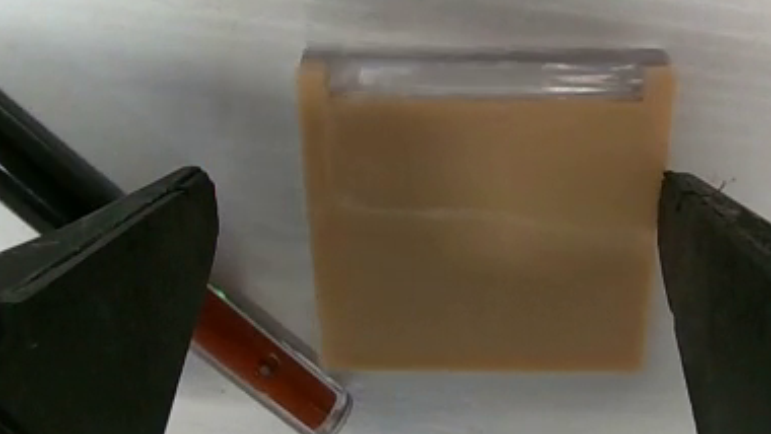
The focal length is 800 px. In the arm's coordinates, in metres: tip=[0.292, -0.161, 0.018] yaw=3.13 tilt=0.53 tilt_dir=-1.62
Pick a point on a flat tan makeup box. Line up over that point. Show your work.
Flat tan makeup box: at (481, 213)
Going straight down, the gripper lands at: (433, 186)
Error right in the picture ≈ 0.009 m
Error up in the picture ≈ -0.006 m
Picture right, in the arm's axes = (cos(yaw), sin(yaw)) = (cos(3.13), sin(3.13)) = (-1.000, 0.012)
Picture up, in the arm's axes = (-sin(yaw), cos(yaw)) = (-0.012, -1.000)
Move = error right · picture right + error up · picture up = 0.009 · (-1.000, 0.012) + (-0.006) · (-0.012, -1.000) = (-0.009, 0.006) m
Goal = tip + move = (0.292, -0.161) + (-0.009, 0.006) = (0.283, -0.155) m
Length of the move = √((-0.009)² + 0.006²) = 0.011 m
Already lined up (within 0.02 m)? 0.011 < 0.02, so yes
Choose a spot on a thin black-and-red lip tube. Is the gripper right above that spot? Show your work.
Thin black-and-red lip tube: at (31, 173)
Going straight down, the gripper lands at: (433, 186)
Error right in the picture ≈ -0.076 m
Error up in the picture ≈ 0.002 m
Picture right, in the arm's axes = (cos(yaw), sin(yaw)) = (cos(3.13), sin(3.13)) = (-1.000, 0.012)
Picture up, in the arm's axes = (-sin(yaw), cos(yaw)) = (-0.012, -1.000)
Move = error right · picture right + error up · picture up = -0.076 · (-1.000, 0.012) + 0.002 · (-0.012, -1.000) = (0.076, -0.003) m
Goal = tip + move = (0.292, -0.161) + (0.076, -0.003) = (0.368, -0.164) m
Length of the move = √(0.076² + (-0.003)²) = 0.076 m
Lined up (within 0.02 m)? 0.076 ≥ 0.02, so no
